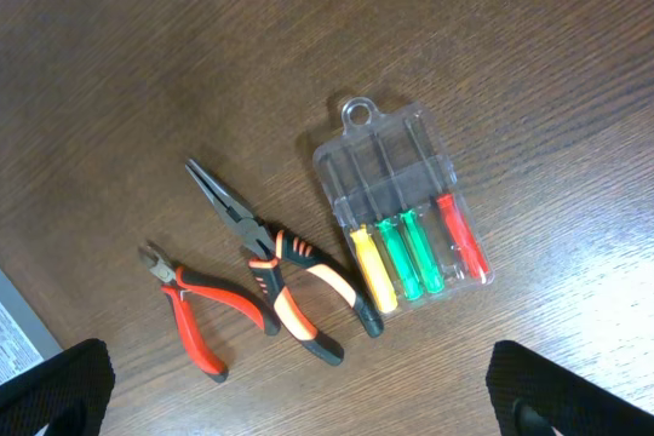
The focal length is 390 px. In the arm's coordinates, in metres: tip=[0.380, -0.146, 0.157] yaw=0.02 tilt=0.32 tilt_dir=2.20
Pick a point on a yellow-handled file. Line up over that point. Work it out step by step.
Yellow-handled file: at (369, 260)
Where the gripper would land: (345, 232)
Gap right in the picture ~ 0.016 m
Gap up in the picture ~ -0.016 m
Picture right, in the arm's axes = (cos(yaw), sin(yaw)) = (cos(0.02), sin(0.02)) = (1.000, 0.020)
Picture up, in the arm's axes = (-sin(yaw), cos(yaw)) = (-0.020, 1.000)
Move = gap right * picture right + gap up * picture up = 0.016 * (1.000, 0.020) + (-0.016) * (-0.020, 1.000) = (0.016, -0.016) m
Target = tip + move = (0.380, -0.146) + (0.016, -0.016) = (0.396, -0.162) m
Length of the move = sqrt(0.016**2 + (-0.016)**2) = 0.023 m
Already lined up (within 0.02 m)? 0.023 >= 0.02, so no
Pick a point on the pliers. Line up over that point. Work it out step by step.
Pliers: at (275, 247)
Where the gripper would land: (345, 232)
Gap right in the picture ~ -0.044 m
Gap up in the picture ~ -0.012 m
Picture right, in the arm's axes = (cos(yaw), sin(yaw)) = (cos(0.02), sin(0.02)) = (1.000, 0.020)
Picture up, in the arm's axes = (-sin(yaw), cos(yaw)) = (-0.020, 1.000)
Move = gap right * picture right + gap up * picture up = -0.044 * (1.000, 0.020) + (-0.012) * (-0.020, 1.000) = (-0.044, -0.013) m
Target = tip + move = (0.380, -0.146) + (-0.044, -0.013) = (0.336, -0.159) m
Length of the move = sqrt((-0.044)**2 + (-0.013)**2) = 0.046 m
Already lined up (within 0.02 m)? 0.046 >= 0.02, so no
